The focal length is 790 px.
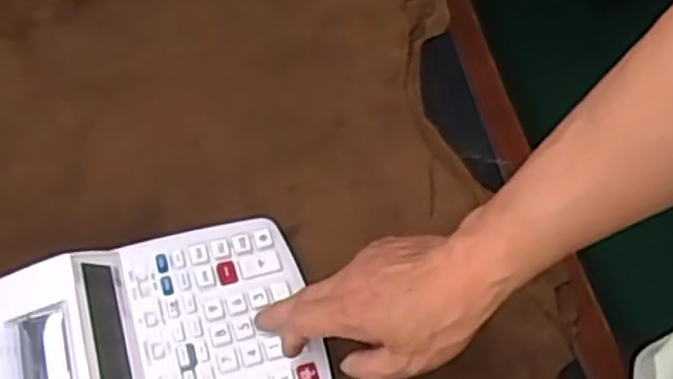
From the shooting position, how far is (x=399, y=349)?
48.1 cm

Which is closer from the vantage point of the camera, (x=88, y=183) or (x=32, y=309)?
(x=32, y=309)

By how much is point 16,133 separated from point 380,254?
38.6 cm

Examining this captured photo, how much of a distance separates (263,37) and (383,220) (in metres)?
0.257

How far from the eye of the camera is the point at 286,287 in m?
0.589

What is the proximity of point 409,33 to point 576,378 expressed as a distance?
1.223 ft

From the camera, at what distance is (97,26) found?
788 mm

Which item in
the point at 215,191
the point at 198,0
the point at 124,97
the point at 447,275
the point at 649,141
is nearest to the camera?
the point at 649,141

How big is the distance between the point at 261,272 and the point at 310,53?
0.909ft

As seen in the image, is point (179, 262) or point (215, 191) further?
point (215, 191)

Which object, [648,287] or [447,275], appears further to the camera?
[648,287]

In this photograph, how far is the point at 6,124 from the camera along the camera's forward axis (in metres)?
0.710

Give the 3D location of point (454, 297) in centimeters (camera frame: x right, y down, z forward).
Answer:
(6.9, 6.2, 46.6)

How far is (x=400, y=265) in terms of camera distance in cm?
48.8

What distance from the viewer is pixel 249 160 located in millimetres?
696

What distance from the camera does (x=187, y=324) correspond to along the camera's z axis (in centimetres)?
56.4

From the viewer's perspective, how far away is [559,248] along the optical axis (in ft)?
1.452

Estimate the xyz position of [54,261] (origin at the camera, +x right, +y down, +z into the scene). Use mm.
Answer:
(-197, 50, 559)

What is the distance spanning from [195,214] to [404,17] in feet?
0.992

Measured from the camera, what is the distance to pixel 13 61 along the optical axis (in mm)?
753

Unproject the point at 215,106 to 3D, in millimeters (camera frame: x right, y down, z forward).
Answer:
(-114, -79, 741)

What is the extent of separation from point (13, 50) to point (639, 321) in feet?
2.106

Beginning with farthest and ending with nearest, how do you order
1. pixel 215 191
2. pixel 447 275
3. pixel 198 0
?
pixel 198 0 → pixel 215 191 → pixel 447 275
